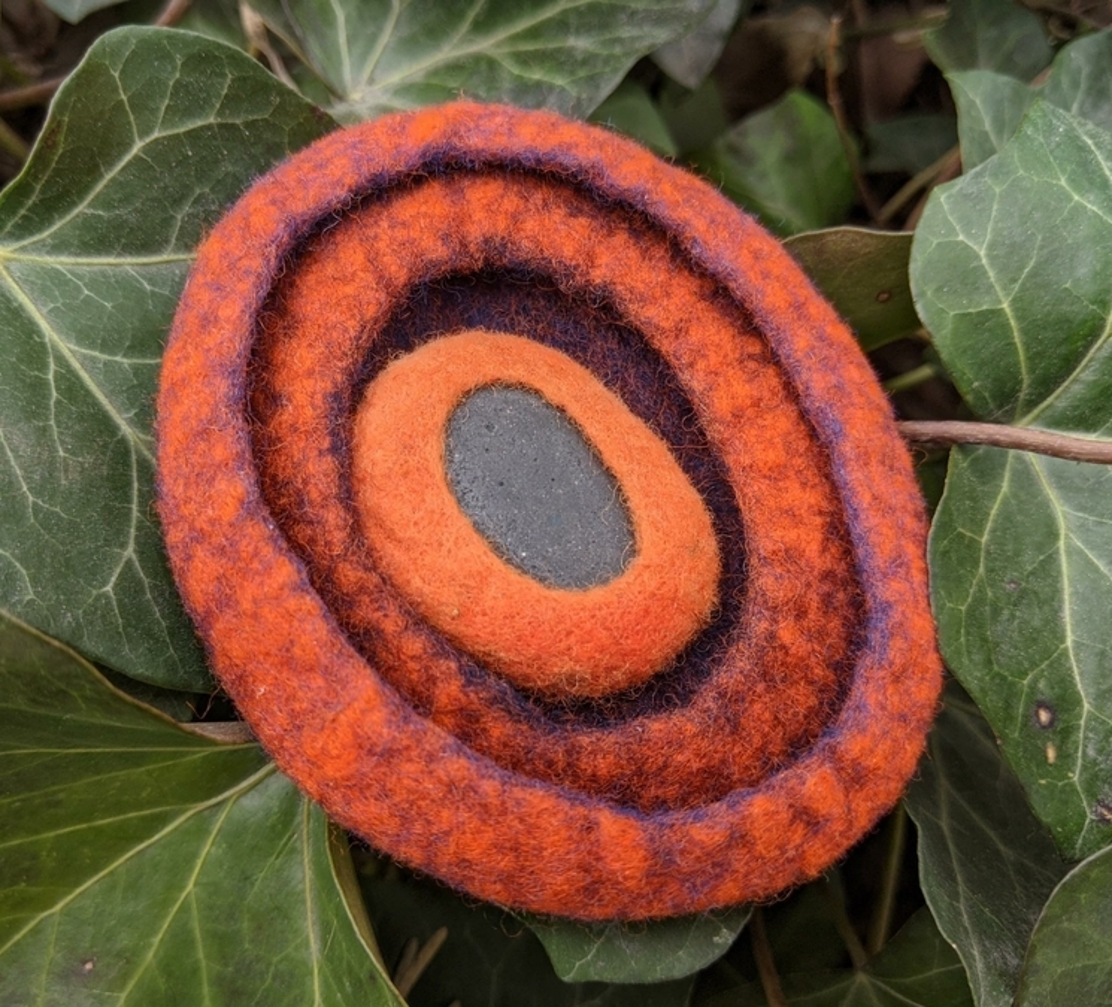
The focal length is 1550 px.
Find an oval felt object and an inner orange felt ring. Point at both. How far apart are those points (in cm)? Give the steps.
Oval felt object: pixel (690, 378), depth ≈ 18.6 cm
Inner orange felt ring: pixel (481, 576), depth ≈ 16.7 cm
Difference across the image ≈ 3.3 cm
Depth difference = 18.6 - 16.7 = 1.9 cm
Total distance = sqrt(difference across the image^2 + depth difference^2) = sqrt(3.3^2 + 1.9^2) = 3.8 cm
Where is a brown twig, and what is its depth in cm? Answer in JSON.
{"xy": [842, 117], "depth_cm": 28.2}
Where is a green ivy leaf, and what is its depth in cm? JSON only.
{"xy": [636, 948], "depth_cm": 18.2}
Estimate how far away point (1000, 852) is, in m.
0.220
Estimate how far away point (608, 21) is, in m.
0.237
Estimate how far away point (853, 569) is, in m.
0.179
